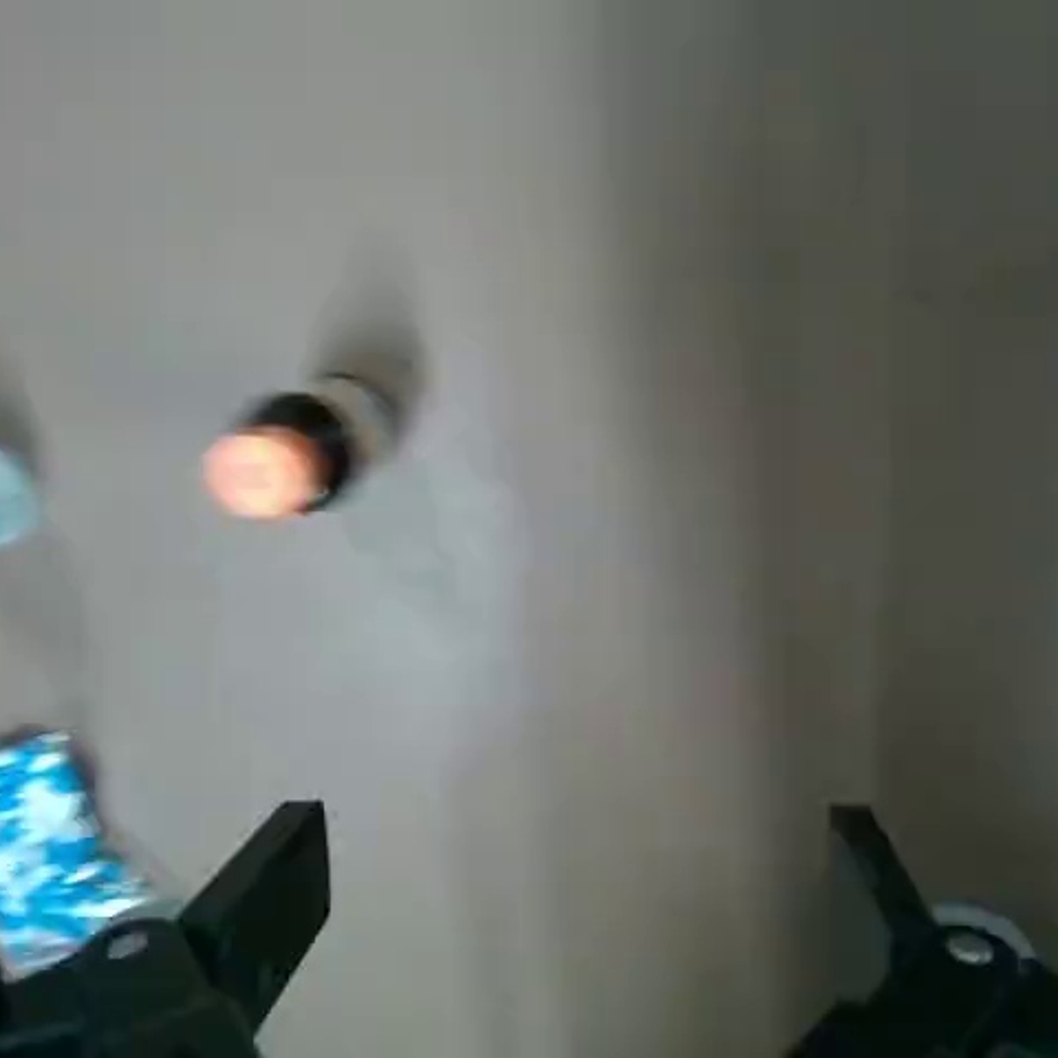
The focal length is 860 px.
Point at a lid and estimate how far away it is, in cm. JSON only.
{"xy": [263, 472], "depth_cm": 28.1}
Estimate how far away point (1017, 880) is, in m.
0.45
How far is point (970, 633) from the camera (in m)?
0.41
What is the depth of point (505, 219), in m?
0.35
